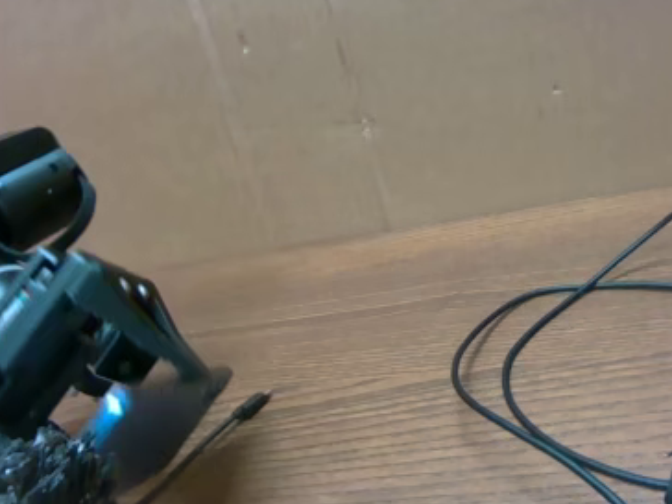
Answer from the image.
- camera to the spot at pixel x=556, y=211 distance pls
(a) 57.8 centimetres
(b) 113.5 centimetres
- (a)
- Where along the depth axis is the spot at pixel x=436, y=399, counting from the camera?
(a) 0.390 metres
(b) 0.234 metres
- (a)
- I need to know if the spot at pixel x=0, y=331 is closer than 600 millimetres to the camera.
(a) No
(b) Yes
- (b)
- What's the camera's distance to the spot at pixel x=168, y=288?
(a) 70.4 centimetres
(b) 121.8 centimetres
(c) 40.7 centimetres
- (a)
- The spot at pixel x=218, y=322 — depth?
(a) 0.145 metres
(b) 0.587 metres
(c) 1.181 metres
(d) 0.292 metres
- (b)
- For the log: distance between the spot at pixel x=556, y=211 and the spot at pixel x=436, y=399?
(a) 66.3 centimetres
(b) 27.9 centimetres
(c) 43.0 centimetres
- (b)
